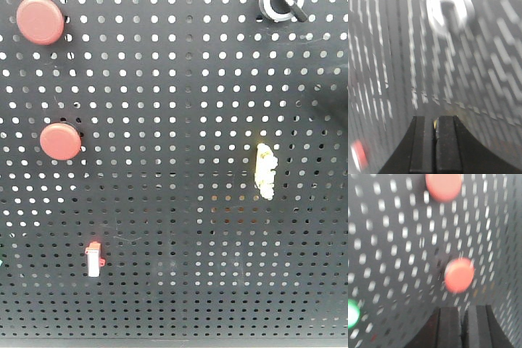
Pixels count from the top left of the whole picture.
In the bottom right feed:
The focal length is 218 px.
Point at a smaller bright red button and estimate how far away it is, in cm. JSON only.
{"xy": [459, 274], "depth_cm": 25.8}
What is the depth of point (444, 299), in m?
0.286
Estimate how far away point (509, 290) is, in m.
0.348
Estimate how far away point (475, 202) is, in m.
0.267
